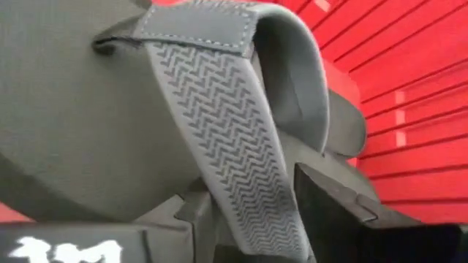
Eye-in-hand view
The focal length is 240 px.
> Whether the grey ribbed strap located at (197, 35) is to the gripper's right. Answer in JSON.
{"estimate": false}
